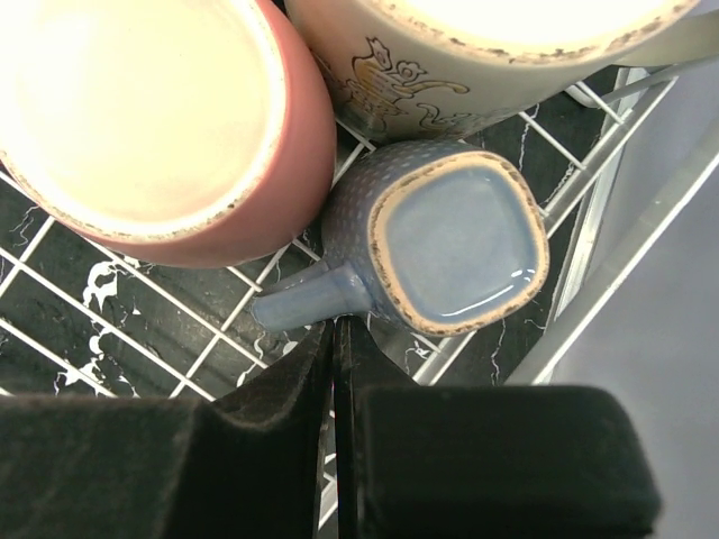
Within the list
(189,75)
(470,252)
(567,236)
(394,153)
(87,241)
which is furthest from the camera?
(567,236)

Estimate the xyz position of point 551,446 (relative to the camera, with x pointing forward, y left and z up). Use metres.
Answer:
(0.032, -0.014, -0.013)

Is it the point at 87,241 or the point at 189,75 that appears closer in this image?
the point at 189,75

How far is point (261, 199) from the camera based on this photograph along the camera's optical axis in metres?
0.091

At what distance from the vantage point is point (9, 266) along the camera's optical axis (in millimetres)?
224

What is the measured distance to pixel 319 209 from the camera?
0.470ft

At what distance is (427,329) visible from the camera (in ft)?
0.367

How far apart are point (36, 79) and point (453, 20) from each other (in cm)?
7.7

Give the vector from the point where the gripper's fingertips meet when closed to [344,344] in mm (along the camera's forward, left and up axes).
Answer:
(-37, -4, -1)

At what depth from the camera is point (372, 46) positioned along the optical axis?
91 millimetres

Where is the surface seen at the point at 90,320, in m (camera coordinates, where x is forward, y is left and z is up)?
(0.232, 0.143, -0.025)

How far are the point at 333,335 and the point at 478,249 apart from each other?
0.149 ft

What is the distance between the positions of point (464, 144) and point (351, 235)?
1.53 inches

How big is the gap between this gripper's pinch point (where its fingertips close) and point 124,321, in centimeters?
14.6

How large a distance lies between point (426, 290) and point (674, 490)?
0.182m

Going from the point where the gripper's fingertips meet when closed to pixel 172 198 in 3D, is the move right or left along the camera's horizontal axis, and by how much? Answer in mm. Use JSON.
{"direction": "left", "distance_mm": 28}

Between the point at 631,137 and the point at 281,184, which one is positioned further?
the point at 631,137

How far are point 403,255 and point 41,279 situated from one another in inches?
8.06

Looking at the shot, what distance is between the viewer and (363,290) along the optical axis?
0.120 metres

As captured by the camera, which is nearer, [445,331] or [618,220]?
[445,331]

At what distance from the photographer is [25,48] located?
0.263 feet

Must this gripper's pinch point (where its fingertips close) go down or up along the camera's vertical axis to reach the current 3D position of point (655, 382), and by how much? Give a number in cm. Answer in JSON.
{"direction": "down", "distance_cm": 3.8}

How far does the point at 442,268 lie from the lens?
0.109m

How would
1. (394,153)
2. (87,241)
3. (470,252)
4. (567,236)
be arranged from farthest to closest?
(567,236), (87,241), (394,153), (470,252)

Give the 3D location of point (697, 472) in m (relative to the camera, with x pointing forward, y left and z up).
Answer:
(0.191, -0.147, -0.087)

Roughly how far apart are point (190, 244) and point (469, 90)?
0.068m

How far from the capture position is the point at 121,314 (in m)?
0.234
